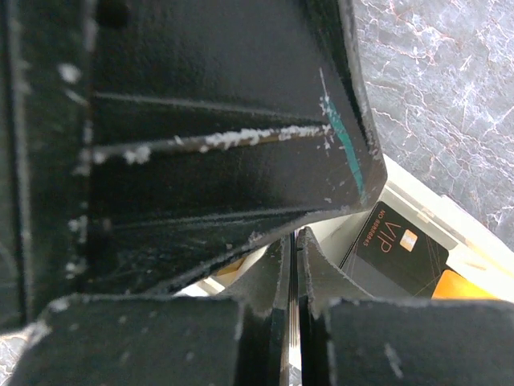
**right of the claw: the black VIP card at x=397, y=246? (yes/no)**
yes

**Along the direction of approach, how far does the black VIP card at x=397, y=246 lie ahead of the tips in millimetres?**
18 millimeters

